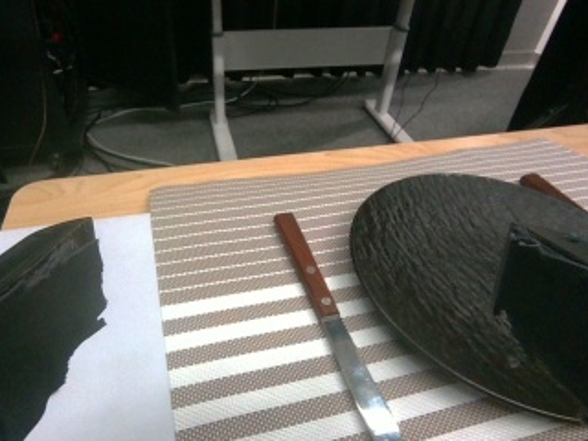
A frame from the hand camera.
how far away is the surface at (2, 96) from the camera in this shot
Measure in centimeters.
111.4 centimeters
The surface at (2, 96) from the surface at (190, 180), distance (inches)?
43.6 inches
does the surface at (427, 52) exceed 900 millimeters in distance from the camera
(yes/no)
Yes
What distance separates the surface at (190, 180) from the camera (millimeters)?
389 millimeters
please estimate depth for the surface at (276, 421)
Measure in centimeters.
20.3 centimeters
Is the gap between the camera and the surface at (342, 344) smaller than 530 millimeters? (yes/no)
Yes
